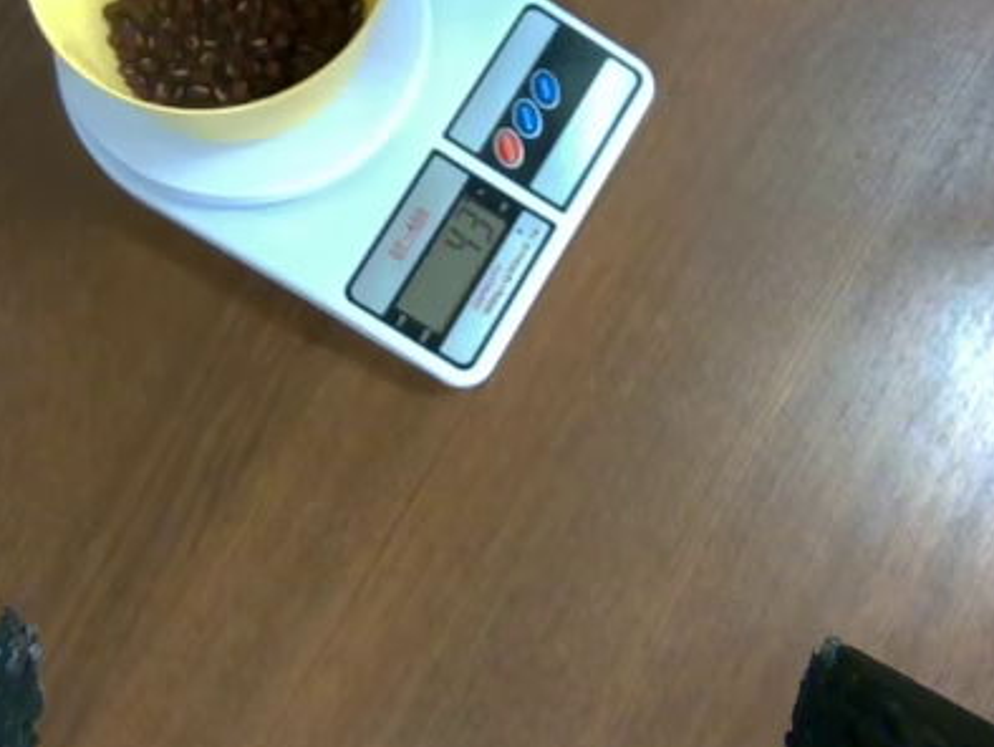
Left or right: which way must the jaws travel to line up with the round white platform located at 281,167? left
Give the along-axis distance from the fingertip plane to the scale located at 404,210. 9.4 in
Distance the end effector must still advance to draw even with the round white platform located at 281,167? 9.2 in
